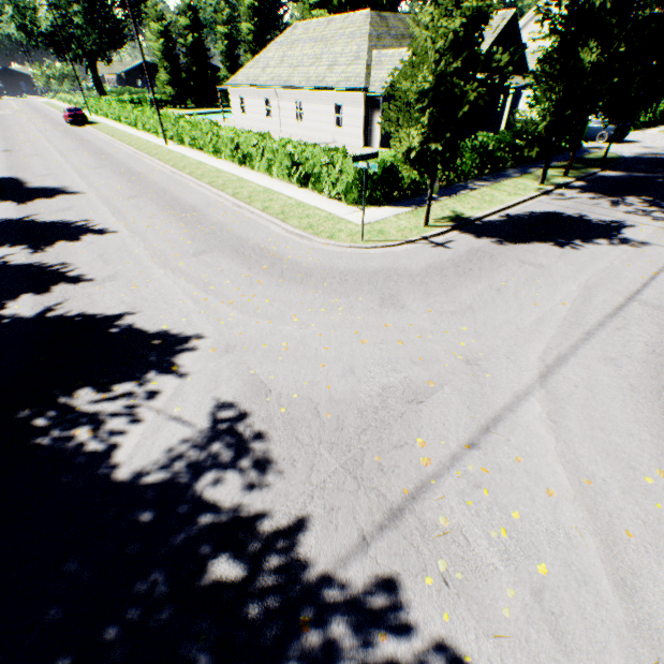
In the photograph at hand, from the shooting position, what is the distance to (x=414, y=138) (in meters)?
10.0

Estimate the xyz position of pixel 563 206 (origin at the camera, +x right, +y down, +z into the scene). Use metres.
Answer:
(9.15, -4.95, 13.68)

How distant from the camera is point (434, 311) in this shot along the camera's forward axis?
7832 mm

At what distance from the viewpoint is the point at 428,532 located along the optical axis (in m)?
4.09

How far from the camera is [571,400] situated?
569 cm

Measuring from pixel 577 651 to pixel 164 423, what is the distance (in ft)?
18.5

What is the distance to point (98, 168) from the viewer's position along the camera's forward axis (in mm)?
20355

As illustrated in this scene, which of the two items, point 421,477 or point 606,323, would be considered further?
point 606,323

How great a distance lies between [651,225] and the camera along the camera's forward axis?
11.9 meters

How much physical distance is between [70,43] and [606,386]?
3296 inches

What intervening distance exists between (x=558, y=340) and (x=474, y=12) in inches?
308

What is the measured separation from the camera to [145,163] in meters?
21.5

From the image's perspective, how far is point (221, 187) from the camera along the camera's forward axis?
16.3 metres

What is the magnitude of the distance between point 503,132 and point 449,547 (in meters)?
19.6

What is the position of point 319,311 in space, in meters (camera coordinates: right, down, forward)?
(-0.30, -0.47, 7.89)

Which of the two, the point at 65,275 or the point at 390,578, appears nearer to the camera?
the point at 390,578

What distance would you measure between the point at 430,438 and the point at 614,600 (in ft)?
8.04

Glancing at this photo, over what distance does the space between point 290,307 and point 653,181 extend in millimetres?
19236

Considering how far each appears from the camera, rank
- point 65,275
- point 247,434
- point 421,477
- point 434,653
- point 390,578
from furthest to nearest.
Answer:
point 65,275 > point 247,434 > point 421,477 > point 390,578 > point 434,653

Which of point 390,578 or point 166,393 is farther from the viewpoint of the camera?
point 166,393

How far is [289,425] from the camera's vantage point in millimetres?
5366

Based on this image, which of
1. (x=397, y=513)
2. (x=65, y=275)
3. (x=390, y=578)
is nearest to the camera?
(x=390, y=578)

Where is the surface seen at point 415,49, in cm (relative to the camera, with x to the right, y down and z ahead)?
(197, -666, 817)
